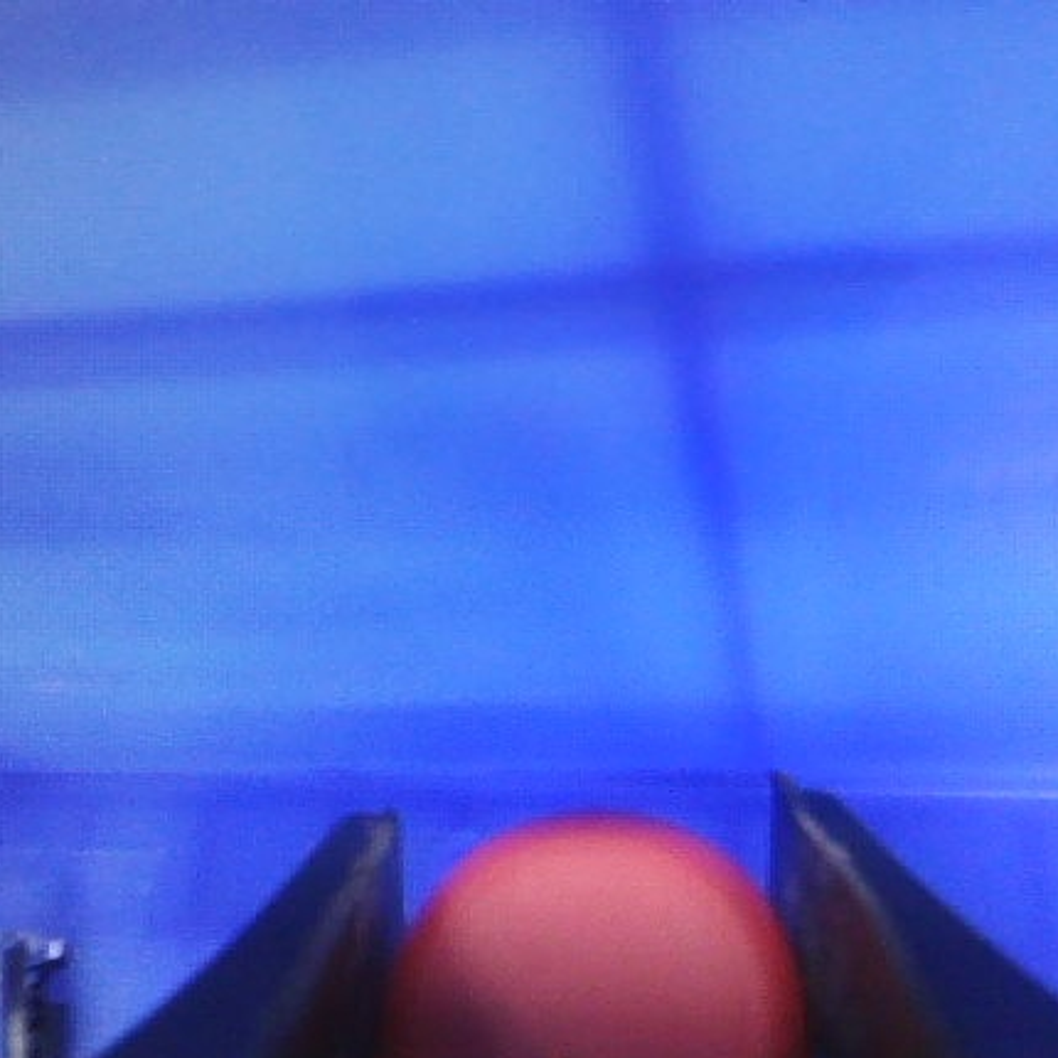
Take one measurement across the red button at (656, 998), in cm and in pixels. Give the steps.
Physical size ≈ 3.4 cm
Opposite edges: (389, 998), (805, 998)
Size in pixels = 805 − 389 = 416 px
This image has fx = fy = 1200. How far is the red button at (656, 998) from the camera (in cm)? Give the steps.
Distance = focal length × physical size / size in pixels = 1200 × 3.4 / 416 = 9.8 cm
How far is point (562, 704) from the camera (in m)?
0.128
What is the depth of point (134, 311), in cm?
6.8
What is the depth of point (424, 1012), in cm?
9.7
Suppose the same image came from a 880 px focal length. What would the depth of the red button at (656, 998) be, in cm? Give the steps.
Distance = focal length × physical size / size in pixels = 880 × 3.4 / 416 = 7.2 cm
